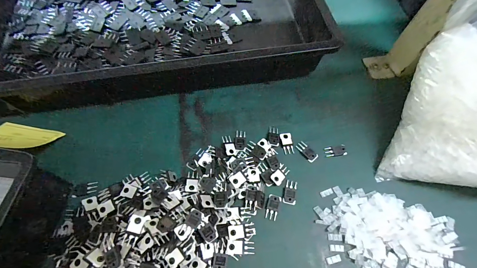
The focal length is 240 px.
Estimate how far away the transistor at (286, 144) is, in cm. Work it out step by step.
Edge pixels: (284, 133), (289, 154)
Real size ≈ 3.0 cm
Size in the image = √((289 − 284)² + (154 − 133)²) = 22 px
Distance = focal length × real size ÷ size in the image = 240 × 3.0 ÷ 22 = 32.7 cm
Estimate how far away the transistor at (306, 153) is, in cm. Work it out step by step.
Edge pixels: (297, 143), (315, 160)
Real size ≈ 3.4 cm
Size in the image = √((315 − 297)² + (160 − 143)²) = 25 px
Distance = focal length × real size ÷ size in the image = 240 × 3.4 ÷ 25 = 32.6 cm
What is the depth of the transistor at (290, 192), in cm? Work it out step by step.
Edge pixels: (292, 180), (289, 204)
Real size ≈ 3.1 cm
Size in the image = √((292 − 289)² + (204 − 180)²) = 24 px
Distance = focal length × real size ÷ size in the image = 240 × 3.1 ÷ 24 = 31.0 cm
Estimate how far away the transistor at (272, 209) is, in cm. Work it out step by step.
Edge pixels: (275, 195), (269, 219)
Real size ≈ 3.1 cm
Size in the image = √((275 − 269)² + (219 − 195)²) = 25 px
Distance = focal length × real size ÷ size in the image = 240 × 3.1 ÷ 25 = 29.8 cm
